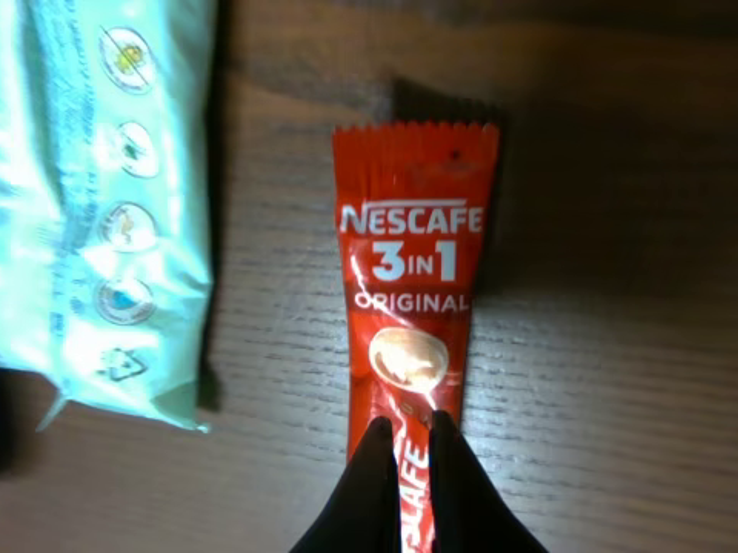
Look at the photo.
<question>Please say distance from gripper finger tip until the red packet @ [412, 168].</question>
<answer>5.6 centimeters</answer>
